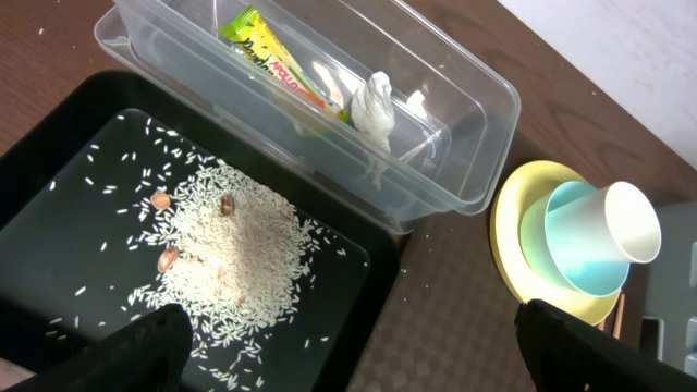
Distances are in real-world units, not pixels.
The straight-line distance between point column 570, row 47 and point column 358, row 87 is 0.355 metres.
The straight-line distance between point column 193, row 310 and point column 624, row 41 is 0.601 metres.
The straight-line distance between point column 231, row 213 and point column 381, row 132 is 0.151 metres.
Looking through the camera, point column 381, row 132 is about 0.327 metres away.
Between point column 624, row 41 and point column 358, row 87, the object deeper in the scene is point column 624, row 41.
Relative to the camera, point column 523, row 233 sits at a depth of 0.380 metres.
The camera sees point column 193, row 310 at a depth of 0.264 metres.
